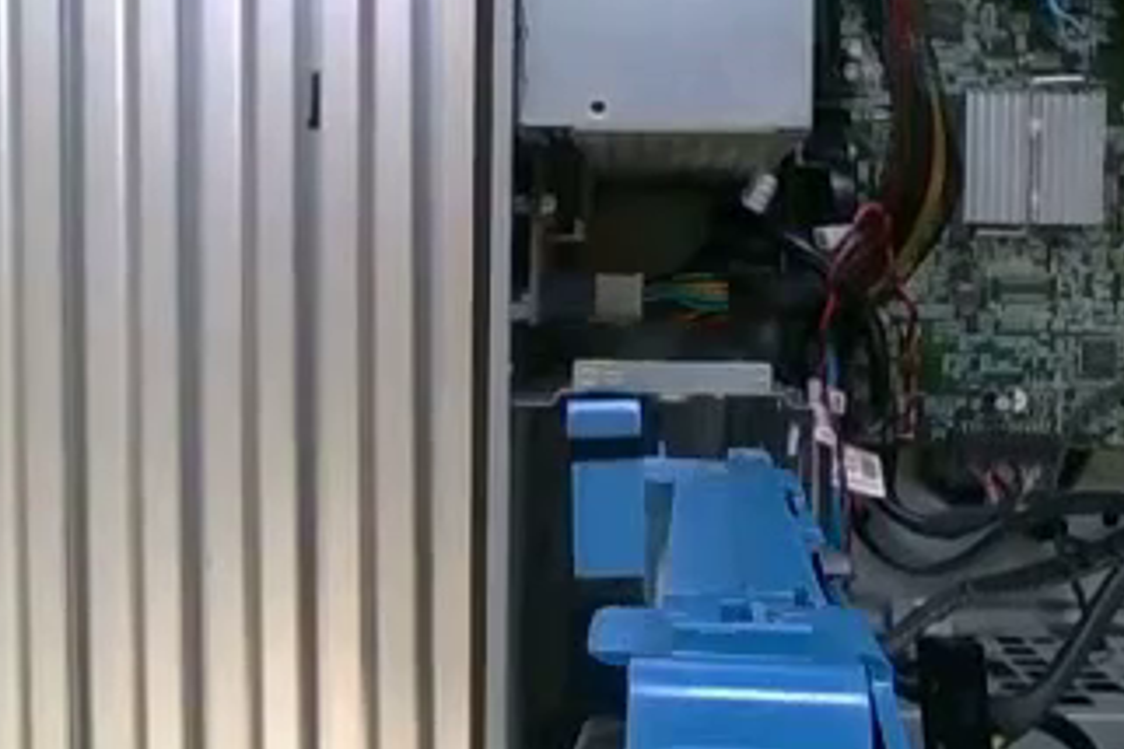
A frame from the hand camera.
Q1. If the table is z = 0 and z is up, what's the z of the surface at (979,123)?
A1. 2.1cm

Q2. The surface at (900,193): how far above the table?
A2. 7.7cm

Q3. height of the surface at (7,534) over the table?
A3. 0.0cm

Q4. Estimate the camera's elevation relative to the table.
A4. 45.5cm

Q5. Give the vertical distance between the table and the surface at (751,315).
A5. 6.9cm

